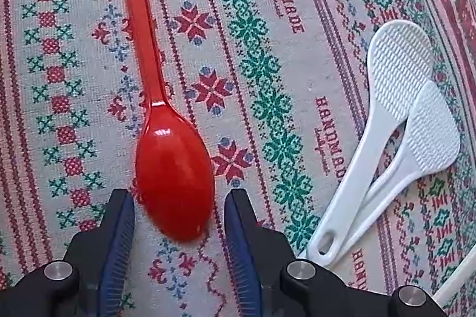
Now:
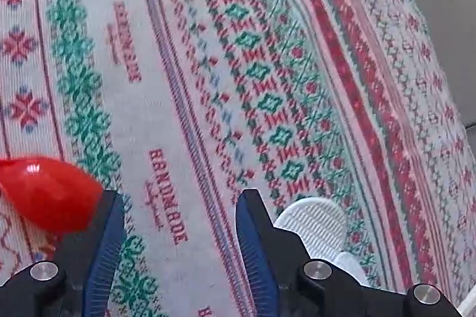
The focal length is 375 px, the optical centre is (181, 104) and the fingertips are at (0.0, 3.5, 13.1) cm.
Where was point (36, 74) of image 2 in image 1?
out of view
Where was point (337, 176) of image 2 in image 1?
[419, 17]
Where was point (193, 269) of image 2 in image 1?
[309, 57]
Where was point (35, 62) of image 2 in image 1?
out of view
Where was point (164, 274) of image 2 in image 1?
[286, 56]
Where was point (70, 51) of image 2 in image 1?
out of view
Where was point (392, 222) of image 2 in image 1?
[469, 76]
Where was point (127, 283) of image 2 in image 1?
[254, 59]
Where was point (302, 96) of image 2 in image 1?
out of view
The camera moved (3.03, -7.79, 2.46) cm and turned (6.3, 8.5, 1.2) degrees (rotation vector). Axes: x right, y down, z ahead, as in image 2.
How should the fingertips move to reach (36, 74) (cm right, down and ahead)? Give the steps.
Match in image 1: out of view, so can't triangulate
Depth ≈ 15.9 cm
Right of the camera ≈ -6.5 cm
Down from the camera ≈ -1.3 cm
Offset = (right, down, depth) - fingertips = (-6.5, -1.3, 15.9) - (0.0, 3.5, 13.1) = (-6.5, -4.8, 2.8) cm
Between the fingers? no
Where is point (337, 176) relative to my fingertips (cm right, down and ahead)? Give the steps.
Match in image 1: (419, 17)
Lens distortion: too large to triangulate
Depth ≈ 20.5 cm
Right of the camera ≈ 9.2 cm
Down from the camera ≈ 4.3 cm
Offset = (right, down, depth) - fingertips = (9.2, 4.3, 20.5) - (0.0, 3.5, 13.1) = (9.2, 0.8, 7.4) cm
Between the fingers? no
